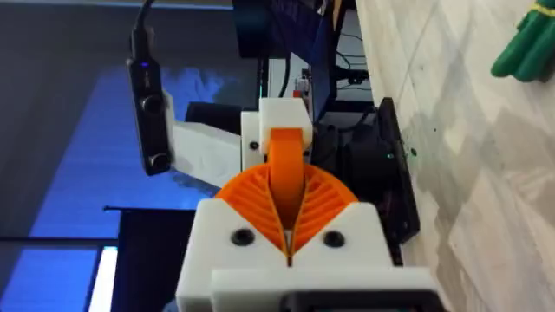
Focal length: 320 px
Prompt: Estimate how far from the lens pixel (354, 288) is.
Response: 4.2 inches

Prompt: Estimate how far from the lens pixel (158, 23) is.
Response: 113.9 inches

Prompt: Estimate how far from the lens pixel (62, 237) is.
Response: 88.9 inches

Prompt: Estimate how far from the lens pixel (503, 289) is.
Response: 9.0 inches

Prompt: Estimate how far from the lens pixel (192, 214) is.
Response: 61.3 inches

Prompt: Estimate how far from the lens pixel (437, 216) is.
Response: 12.7 inches

